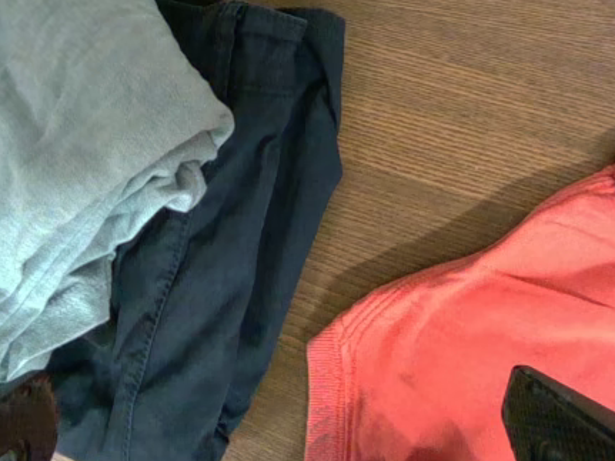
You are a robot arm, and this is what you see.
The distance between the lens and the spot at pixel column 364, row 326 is 8.9 in.
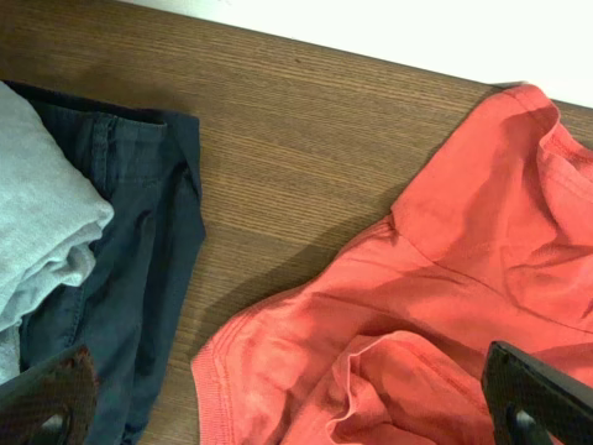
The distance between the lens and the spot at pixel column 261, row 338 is 10.5 in.
